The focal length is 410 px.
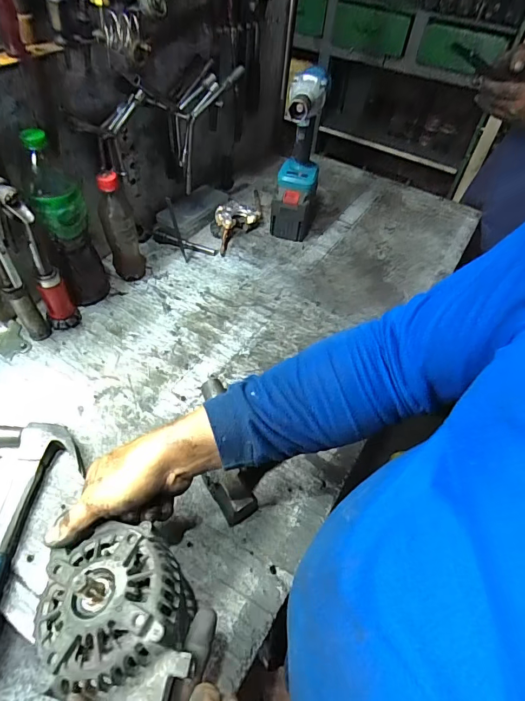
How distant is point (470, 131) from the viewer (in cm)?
157.4

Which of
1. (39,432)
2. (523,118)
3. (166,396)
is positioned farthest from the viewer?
(523,118)

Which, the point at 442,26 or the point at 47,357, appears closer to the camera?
the point at 47,357

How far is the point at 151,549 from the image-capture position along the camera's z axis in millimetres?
336

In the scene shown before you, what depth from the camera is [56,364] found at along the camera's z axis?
2.035 feet

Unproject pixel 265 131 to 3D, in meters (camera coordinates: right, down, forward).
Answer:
(0.008, -0.560, 1.040)

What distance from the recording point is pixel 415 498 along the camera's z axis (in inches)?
11.00

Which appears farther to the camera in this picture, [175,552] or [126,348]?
[126,348]

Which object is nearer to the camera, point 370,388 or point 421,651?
point 421,651

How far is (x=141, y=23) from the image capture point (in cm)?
56.3

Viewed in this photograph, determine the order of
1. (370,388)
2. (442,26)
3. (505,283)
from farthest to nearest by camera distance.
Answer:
(442,26)
(370,388)
(505,283)

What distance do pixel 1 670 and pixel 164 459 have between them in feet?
0.97

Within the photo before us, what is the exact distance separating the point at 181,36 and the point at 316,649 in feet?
2.76

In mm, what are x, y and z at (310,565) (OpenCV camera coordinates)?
(38, 167, 316)

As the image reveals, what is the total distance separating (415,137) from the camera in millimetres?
1646

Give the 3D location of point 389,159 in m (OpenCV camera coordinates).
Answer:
(0.529, -0.795, 1.690)

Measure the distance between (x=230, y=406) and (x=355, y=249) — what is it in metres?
0.59

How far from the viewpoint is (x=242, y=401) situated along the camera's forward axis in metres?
0.38

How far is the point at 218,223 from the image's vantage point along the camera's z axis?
82.9 centimetres

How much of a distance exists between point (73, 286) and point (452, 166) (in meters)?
1.60

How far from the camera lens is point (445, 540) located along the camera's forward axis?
23.7cm

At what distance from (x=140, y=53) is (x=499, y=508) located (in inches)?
29.05

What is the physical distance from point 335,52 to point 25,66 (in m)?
1.36
